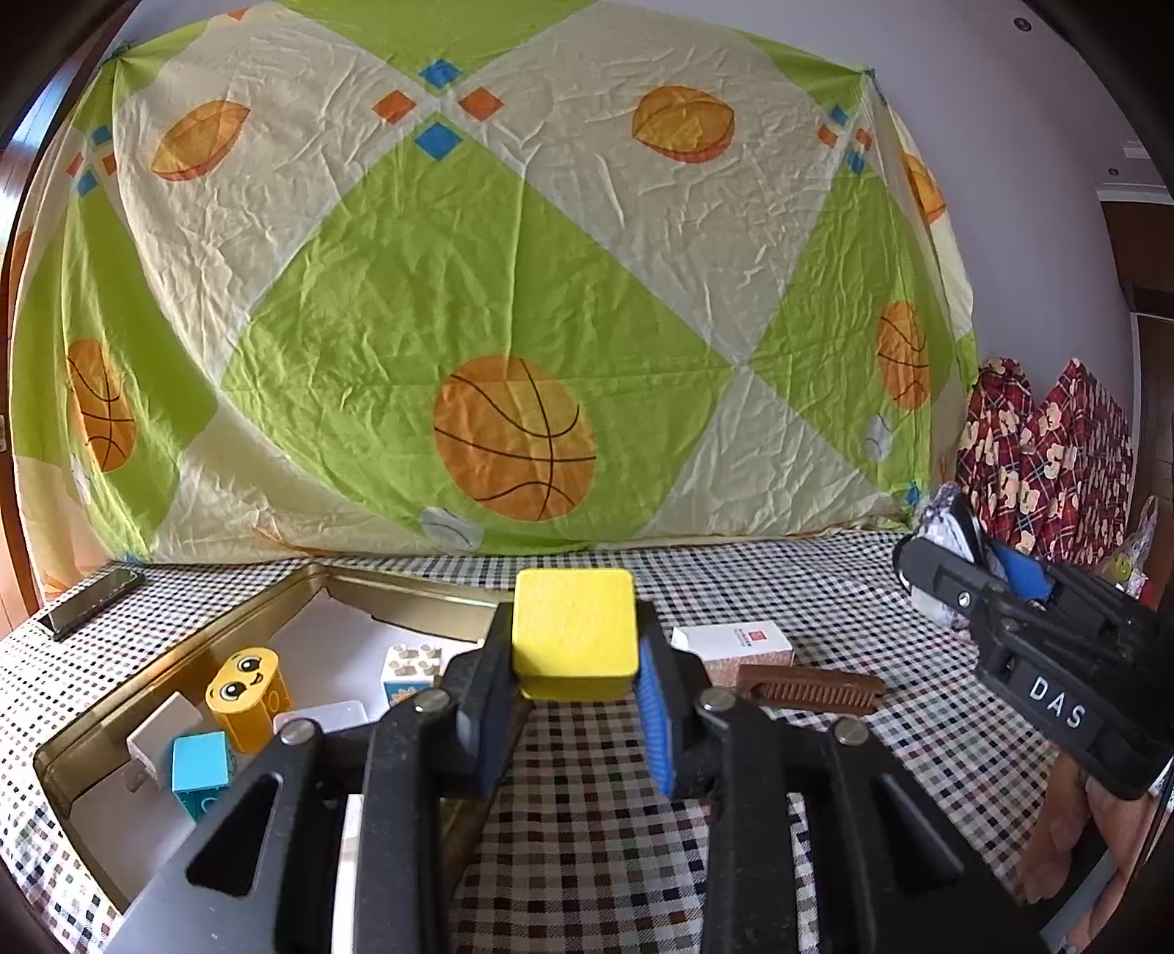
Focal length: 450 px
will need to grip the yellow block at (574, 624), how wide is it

The yellow block at (574, 624): about 3.0 centimetres.

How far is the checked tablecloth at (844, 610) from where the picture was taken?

It's 35.8 centimetres away.

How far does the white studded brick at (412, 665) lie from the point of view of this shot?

I'd estimate 21.8 centimetres.

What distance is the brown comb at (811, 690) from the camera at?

Approximately 23.3 centimetres.

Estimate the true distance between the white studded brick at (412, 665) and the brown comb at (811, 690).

About 23.7 centimetres, straight-line.

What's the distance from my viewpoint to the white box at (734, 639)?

28.1 centimetres, roughly.

